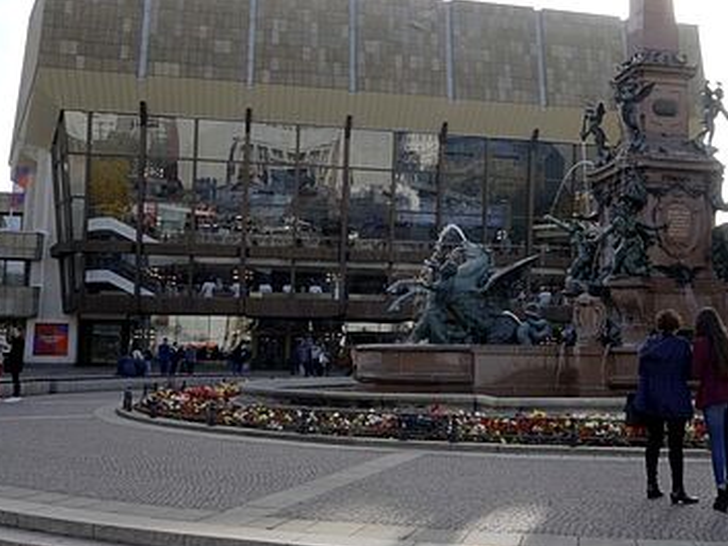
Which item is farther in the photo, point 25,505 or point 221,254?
point 221,254

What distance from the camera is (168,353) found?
42.9 m

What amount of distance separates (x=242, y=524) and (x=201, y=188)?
51.3 meters

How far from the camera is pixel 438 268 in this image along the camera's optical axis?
22.1m

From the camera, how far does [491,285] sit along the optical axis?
21.6 metres

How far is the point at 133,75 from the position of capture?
5426cm

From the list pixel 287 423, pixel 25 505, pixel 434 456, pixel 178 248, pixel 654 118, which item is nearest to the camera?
pixel 25 505

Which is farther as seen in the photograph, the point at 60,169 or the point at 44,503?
the point at 60,169

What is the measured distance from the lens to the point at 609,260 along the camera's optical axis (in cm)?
1942

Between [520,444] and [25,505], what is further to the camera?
[520,444]

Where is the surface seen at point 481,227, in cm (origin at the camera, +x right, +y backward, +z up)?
(742, -6108, 286)

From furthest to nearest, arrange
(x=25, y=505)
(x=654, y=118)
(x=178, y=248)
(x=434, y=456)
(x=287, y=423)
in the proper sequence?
(x=178, y=248)
(x=654, y=118)
(x=287, y=423)
(x=434, y=456)
(x=25, y=505)

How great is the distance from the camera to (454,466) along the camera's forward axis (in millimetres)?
11529

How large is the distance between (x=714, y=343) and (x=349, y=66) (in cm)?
4945

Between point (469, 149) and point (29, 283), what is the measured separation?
28.8m

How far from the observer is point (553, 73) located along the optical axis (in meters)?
58.3

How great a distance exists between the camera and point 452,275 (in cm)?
2178

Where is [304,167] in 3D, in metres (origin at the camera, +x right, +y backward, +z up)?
(-3.56, -58.76, 6.32)

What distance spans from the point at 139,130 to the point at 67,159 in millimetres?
4485

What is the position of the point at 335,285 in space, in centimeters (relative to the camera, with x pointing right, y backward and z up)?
(-168, -5794, -72)

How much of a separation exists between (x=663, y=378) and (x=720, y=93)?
46.0 ft

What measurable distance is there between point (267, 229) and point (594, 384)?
4183 centimetres

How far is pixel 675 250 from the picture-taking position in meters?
19.3
